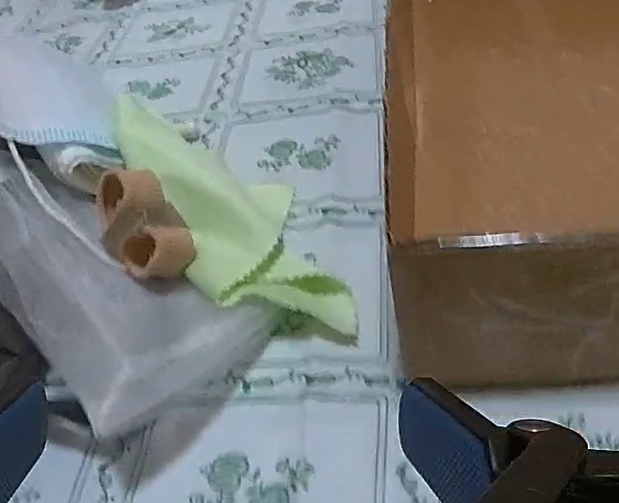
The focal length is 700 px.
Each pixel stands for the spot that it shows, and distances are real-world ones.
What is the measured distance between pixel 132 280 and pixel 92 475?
72 mm

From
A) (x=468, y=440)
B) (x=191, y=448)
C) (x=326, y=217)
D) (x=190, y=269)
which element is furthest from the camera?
(x=326, y=217)

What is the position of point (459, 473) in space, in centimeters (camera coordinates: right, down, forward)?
(2.4, 3.5, 10.8)

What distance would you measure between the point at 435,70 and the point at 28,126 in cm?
21.3

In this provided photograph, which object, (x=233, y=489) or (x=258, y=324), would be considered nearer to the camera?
(x=233, y=489)

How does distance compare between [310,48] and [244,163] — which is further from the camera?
[310,48]

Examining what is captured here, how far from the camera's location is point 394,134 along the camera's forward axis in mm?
247

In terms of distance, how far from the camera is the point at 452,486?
0.110 metres

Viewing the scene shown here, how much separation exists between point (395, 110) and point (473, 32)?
0.556 feet

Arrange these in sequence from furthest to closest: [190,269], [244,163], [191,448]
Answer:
[244,163], [190,269], [191,448]

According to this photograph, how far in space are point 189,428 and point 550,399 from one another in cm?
12.1

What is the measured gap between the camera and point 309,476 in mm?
214

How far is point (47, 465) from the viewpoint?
229mm

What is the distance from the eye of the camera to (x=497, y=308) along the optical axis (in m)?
0.201

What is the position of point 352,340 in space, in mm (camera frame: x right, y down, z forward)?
(16, 32, 252)

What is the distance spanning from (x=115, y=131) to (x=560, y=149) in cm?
20.3

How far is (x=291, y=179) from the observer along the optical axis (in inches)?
12.85

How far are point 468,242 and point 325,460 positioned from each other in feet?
0.270

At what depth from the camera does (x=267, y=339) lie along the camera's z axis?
25.9cm

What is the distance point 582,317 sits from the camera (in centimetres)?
20.0

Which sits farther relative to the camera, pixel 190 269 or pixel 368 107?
pixel 368 107

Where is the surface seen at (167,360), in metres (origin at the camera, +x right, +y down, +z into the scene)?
(-0.044, 0.035, 0.220)

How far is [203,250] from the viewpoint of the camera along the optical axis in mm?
277
